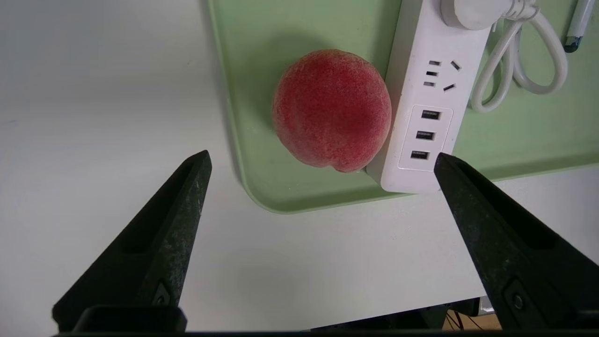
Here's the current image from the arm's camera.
Which object, pixel (433, 156) or pixel (166, 222), has more distance to the camera?
=> pixel (433, 156)
If you stretched a string from pixel (568, 78) straight to pixel (166, 222), how long would it be?
=> 30.2 centimetres
What depth would a depth sensor at the camera report for pixel (354, 311)?
=> 29.7 centimetres
Pixel (586, 241) or pixel (318, 181), which one's closer?
=> pixel (318, 181)
